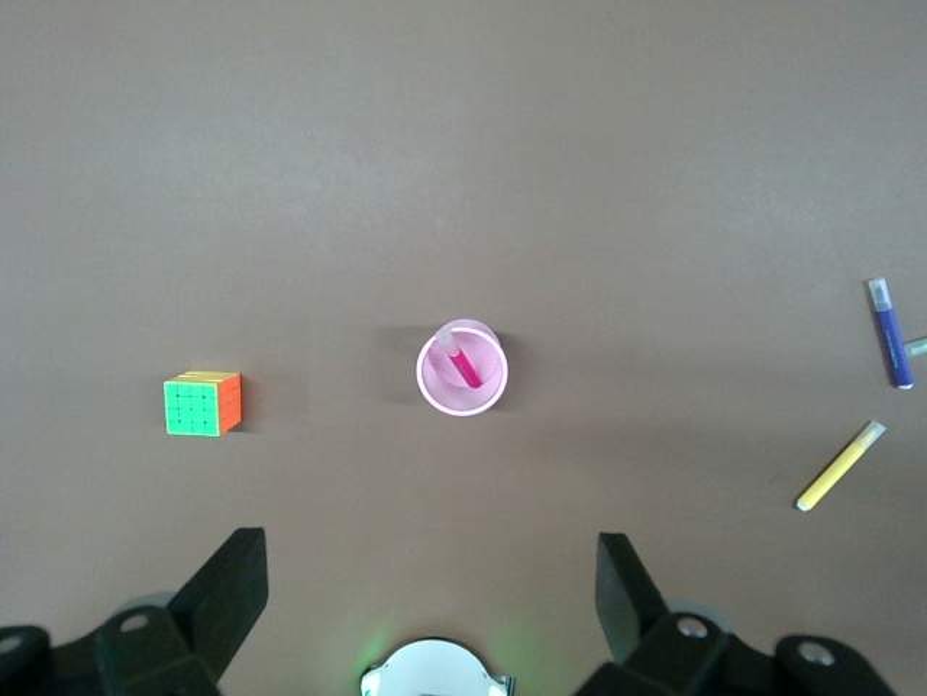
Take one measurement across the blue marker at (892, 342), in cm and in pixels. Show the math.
Real size ≈ 12.8 cm
Edge pixels: (875, 278), (905, 388)
Size in pixels = √((905 − 875)² + (388 − 278)²) = 114 px
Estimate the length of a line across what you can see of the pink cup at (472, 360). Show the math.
Real size ≈ 9.4 cm
Edge pixels: (430, 403), (497, 336)
Size in pixels = √((497 − 430)² + (403 − 336)²) = 95 px
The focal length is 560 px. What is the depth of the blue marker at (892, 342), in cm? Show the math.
Distance = focal length × real size ÷ size in pixels = 560 × 12.8 ÷ 114 = 62.9 cm
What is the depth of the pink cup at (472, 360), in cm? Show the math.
Distance = focal length × real size ÷ size in pixels = 560 × 9.4 ÷ 95 = 55.4 cm
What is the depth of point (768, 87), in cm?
58.8
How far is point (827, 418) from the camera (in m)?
0.644
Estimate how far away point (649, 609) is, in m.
0.115
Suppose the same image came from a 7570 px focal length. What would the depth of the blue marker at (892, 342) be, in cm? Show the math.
Distance = focal length × real size ÷ size in pixels = 7570 × 12.8 ÷ 114 = 850.0 cm
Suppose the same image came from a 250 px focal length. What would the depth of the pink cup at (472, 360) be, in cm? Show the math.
Distance = focal length × real size ÷ size in pixels = 250 × 9.4 ÷ 95 = 24.7 cm
